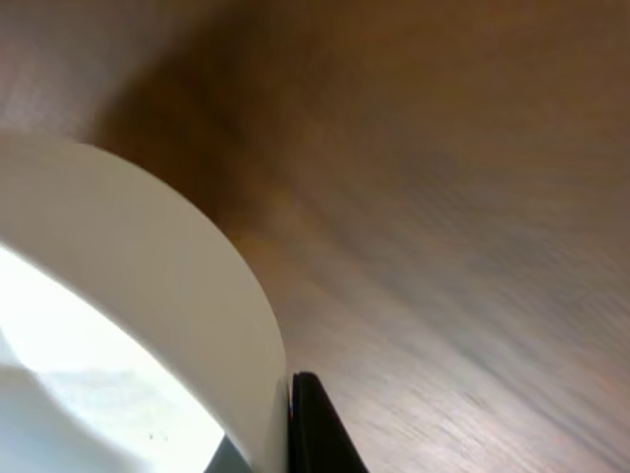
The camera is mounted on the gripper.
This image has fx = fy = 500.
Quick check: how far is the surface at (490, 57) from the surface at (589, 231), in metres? 0.049 m
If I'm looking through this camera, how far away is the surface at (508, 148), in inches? 4.5 in
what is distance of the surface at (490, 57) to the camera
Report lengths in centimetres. 10.5 cm
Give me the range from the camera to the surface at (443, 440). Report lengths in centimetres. 15.4 cm
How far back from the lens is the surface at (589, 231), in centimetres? 12.0 cm
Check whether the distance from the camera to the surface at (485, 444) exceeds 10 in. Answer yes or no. no
